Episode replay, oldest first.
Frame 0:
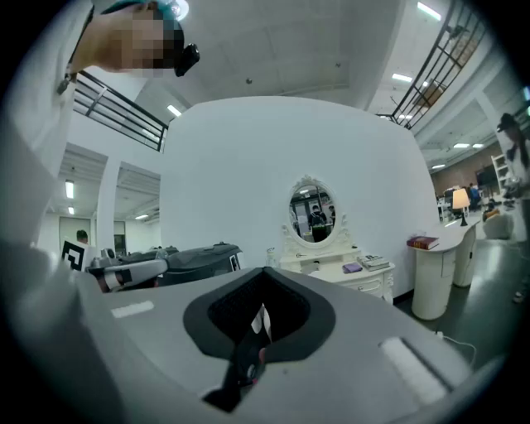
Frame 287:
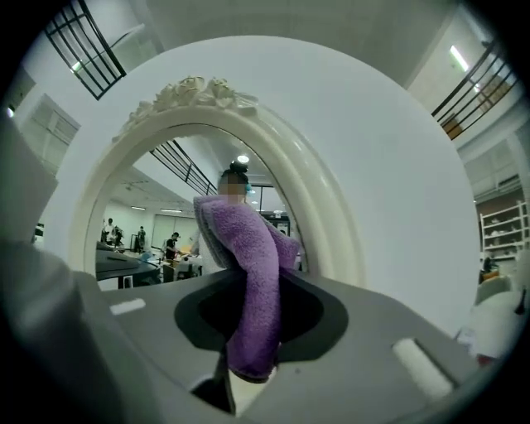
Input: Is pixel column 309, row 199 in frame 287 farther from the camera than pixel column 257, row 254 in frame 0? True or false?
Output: false
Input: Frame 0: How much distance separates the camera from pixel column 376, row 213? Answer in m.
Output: about 1.02 metres
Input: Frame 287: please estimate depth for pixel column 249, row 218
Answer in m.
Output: about 0.11 metres
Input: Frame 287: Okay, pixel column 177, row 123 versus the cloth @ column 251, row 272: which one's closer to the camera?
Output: the cloth @ column 251, row 272
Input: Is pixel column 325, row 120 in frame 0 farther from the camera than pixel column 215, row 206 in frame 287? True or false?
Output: true
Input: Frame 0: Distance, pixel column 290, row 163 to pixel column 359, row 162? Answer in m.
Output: about 0.76 metres
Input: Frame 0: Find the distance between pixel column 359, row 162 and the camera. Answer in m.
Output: about 1.11 metres
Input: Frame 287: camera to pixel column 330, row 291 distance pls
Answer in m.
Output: about 0.06 metres
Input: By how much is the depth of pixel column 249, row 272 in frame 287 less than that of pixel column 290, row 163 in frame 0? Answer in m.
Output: 1.19 metres
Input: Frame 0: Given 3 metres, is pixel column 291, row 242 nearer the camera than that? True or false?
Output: true
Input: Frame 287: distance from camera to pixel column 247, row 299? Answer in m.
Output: about 0.08 metres
